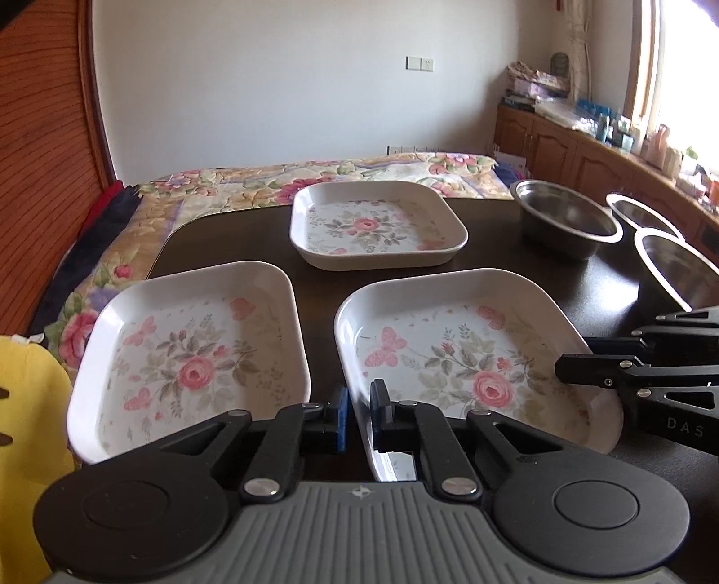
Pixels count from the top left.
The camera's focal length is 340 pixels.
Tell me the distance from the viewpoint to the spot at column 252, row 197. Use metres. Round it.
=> around 0.97 metres
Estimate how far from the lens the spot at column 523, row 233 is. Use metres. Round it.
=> around 0.32 metres
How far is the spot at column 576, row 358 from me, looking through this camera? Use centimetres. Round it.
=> around 15 centimetres
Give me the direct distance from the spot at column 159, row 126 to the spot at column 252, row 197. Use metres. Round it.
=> around 1.23 metres
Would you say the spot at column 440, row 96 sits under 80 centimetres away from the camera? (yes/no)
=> no
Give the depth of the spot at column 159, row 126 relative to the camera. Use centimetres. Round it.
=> around 146 centimetres
